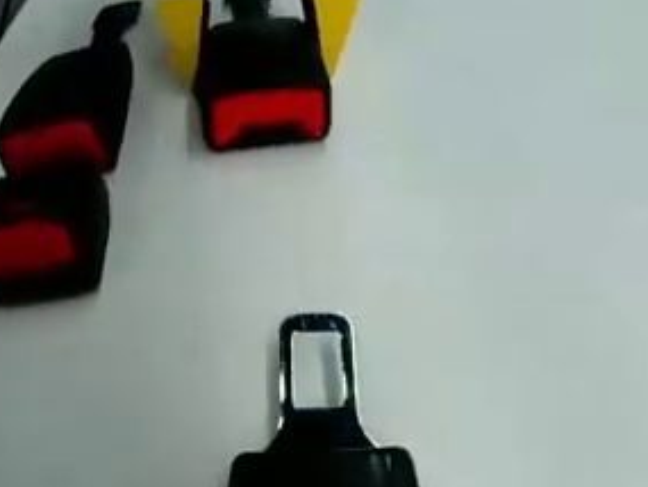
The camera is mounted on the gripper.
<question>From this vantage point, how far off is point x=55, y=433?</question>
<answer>Roughly 0.13 m from the viewpoint.</answer>
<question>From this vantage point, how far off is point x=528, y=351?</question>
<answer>Roughly 0.16 m from the viewpoint.</answer>
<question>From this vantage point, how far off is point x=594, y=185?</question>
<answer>Roughly 0.21 m from the viewpoint.</answer>
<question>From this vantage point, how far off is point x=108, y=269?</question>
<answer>Roughly 0.17 m from the viewpoint.</answer>
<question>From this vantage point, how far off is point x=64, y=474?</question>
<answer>Roughly 0.12 m from the viewpoint.</answer>
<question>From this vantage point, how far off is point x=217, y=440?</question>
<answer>Roughly 0.14 m from the viewpoint.</answer>
